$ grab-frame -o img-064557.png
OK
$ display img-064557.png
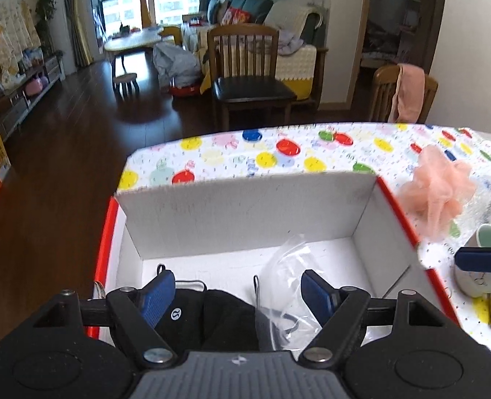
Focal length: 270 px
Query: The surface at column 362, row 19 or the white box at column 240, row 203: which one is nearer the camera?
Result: The white box at column 240, row 203 is nearer the lens.
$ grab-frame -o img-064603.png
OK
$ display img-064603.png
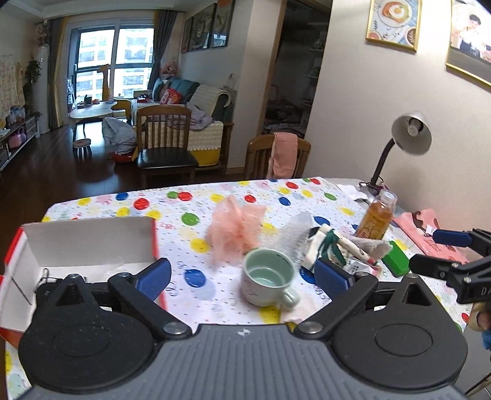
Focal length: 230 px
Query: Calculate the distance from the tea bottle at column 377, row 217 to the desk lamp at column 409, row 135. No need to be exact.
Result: About 36 cm, straight-line.
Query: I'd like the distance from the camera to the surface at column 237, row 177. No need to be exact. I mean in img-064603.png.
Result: Somewhere near 237 cm.
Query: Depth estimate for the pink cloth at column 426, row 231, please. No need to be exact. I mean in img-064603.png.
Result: I'd say 66 cm.
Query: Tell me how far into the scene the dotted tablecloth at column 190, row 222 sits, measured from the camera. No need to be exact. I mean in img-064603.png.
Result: The camera is 54 cm from the dotted tablecloth at column 190, row 222.
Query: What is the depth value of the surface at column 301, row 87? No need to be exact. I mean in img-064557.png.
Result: It's 184 cm away.
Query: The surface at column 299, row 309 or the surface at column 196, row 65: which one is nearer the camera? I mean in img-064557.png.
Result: Pretty sure it's the surface at column 299, row 309.
